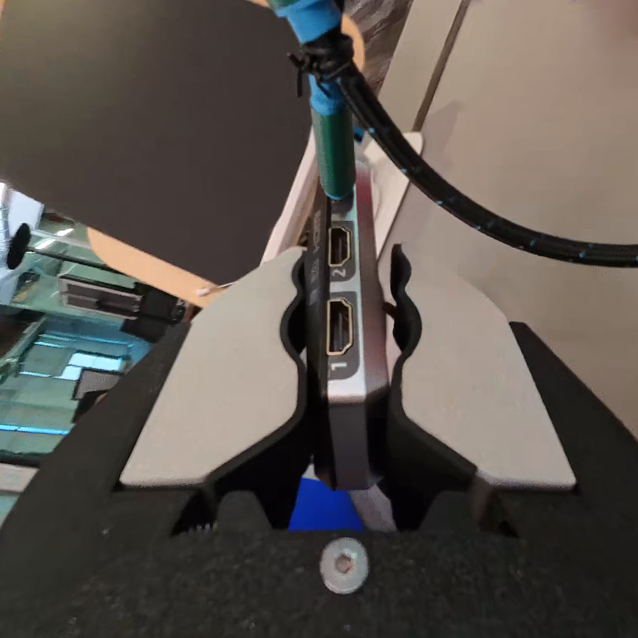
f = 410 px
The vector from the switch at (352,322) to the point at (32,164) has a length of 568 millimetres.
distance from the point at (225,71) to the point at (288,502) is roughly 422 millimetres
Depth comparison of the switch at (352,322) and the point at (225,71): the farther is the point at (225,71).
The distance from the point at (550,465) to the point at (294,517) is 338 millimetres.
Seen from the camera, the point at (508,142) lies at a depth of 328 millimetres.
The Euclidean distance from the point at (508,142) to the point at (435,242) measures 111 millimetres.
